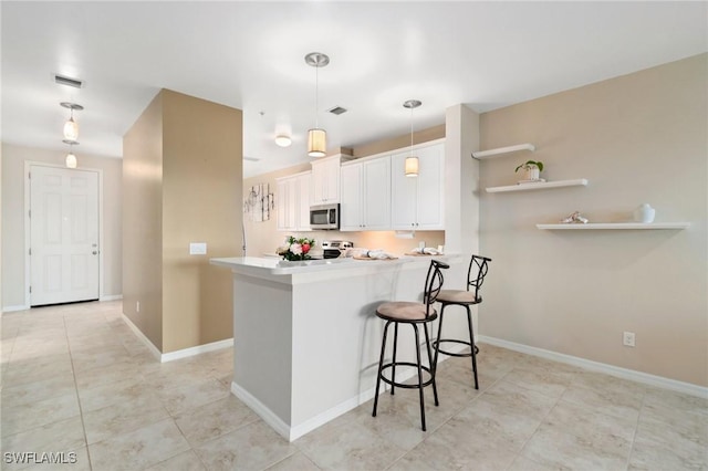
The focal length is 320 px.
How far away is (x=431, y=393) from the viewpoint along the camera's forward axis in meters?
2.57

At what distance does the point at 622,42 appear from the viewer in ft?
7.95

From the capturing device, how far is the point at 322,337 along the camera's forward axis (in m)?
2.14

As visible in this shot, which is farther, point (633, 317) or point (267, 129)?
point (267, 129)

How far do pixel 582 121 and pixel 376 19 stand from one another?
234 centimetres

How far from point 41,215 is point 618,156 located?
8138mm

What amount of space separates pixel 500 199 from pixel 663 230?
1415mm

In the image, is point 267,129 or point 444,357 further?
point 267,129

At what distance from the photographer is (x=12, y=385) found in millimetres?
2650

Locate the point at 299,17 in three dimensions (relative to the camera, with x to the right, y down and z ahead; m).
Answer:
(-0.36, -1.45, 2.12)

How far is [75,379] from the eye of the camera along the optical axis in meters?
2.78

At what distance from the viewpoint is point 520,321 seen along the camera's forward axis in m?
3.56

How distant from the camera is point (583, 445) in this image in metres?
1.97

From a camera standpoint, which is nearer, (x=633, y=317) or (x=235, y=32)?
(x=235, y=32)

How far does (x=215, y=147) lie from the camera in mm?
3600

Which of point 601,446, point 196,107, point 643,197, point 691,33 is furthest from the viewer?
point 196,107

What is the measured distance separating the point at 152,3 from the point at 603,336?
4.49 metres

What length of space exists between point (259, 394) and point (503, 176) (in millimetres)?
3333

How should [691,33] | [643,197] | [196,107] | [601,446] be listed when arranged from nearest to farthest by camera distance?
[601,446] → [691,33] → [643,197] → [196,107]

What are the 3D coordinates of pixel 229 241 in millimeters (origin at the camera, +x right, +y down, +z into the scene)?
(-1457, 71, 3729)

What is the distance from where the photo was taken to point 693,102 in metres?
2.61

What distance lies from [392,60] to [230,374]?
311 cm

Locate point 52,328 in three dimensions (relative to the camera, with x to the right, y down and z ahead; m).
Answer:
(-4.00, 1.24, 4.23)
